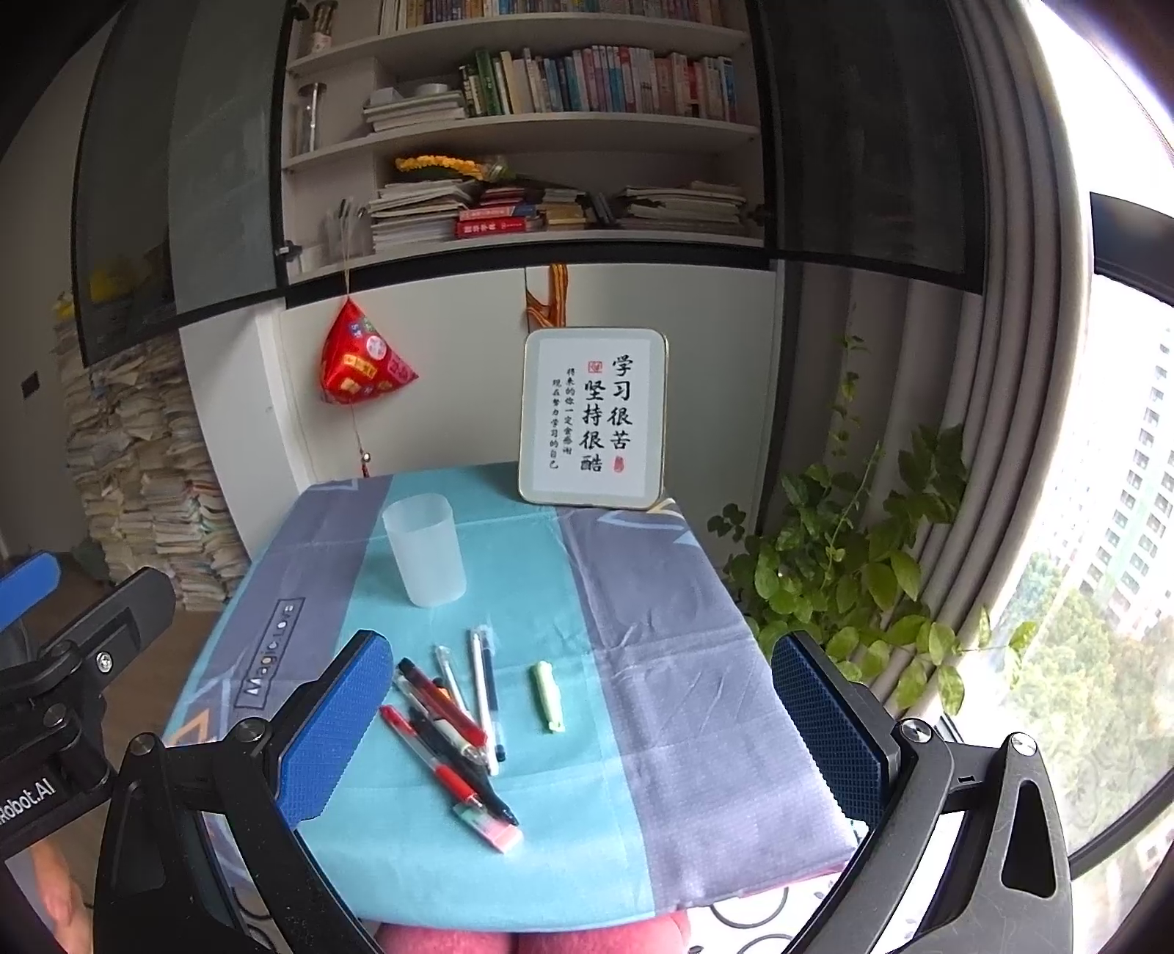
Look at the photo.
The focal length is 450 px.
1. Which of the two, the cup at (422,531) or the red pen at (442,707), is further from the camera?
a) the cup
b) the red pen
a
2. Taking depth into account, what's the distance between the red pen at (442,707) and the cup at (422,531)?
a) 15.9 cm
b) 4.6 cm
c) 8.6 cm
a
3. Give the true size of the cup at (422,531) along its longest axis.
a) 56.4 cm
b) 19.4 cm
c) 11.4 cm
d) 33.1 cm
c
